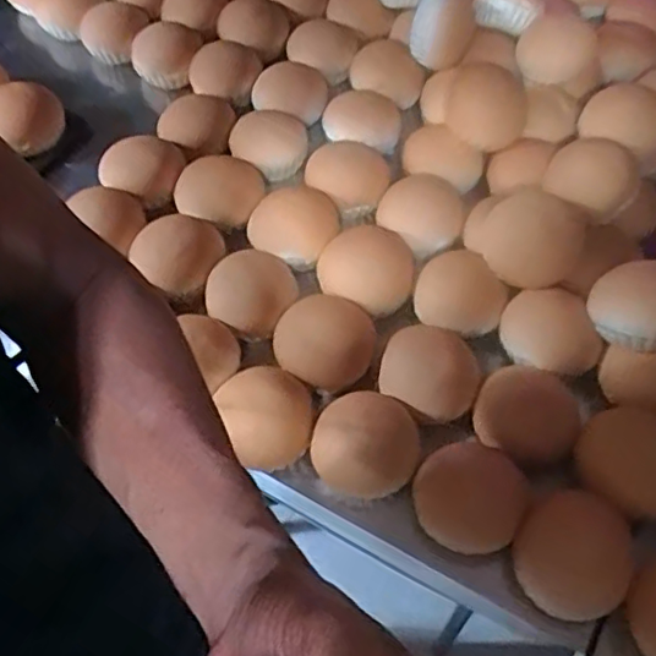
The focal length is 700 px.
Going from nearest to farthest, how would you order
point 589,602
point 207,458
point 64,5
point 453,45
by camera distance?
point 207,458, point 589,602, point 453,45, point 64,5

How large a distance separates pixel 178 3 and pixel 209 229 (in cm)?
39.0

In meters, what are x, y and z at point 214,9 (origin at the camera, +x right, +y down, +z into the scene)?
(-0.147, -0.415, 0.899)

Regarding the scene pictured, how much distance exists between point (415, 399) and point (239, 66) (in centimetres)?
48.6

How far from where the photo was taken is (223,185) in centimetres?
71.9

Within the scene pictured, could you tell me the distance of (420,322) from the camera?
66.5 centimetres

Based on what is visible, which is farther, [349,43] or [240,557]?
[349,43]

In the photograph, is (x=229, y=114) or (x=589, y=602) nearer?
(x=589, y=602)

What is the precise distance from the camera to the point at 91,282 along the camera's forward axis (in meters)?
0.369

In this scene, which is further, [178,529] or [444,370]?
[444,370]

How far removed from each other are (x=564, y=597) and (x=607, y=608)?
3.1 centimetres

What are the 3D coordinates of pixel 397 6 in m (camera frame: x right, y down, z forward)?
(0.084, -0.390, 0.834)

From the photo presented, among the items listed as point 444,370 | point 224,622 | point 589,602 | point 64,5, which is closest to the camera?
point 224,622

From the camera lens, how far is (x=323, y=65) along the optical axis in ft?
2.811

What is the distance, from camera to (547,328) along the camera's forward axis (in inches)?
25.47

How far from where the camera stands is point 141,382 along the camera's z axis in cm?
35.5

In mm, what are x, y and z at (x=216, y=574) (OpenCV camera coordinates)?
(-46, 102, 295)

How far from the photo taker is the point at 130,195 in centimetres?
75.5

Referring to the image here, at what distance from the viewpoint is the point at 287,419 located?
2.022 ft

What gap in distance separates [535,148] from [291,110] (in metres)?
0.284

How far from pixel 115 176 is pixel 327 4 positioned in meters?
0.368

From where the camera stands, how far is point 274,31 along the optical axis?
2.922 ft
